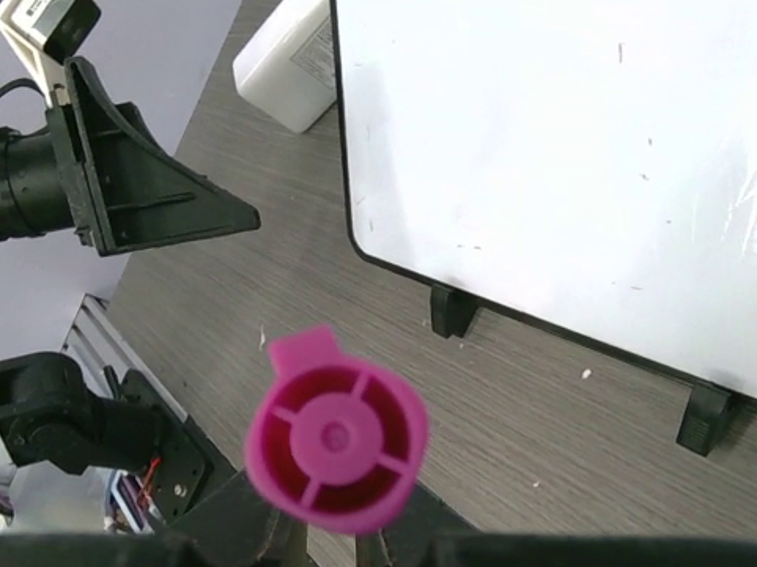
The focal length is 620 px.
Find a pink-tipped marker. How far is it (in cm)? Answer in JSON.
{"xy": [339, 429], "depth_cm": 6.8}
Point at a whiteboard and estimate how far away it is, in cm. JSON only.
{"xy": [605, 156], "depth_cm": 25.0}
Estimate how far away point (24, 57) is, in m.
0.34
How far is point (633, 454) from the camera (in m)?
0.29
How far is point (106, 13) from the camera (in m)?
0.68
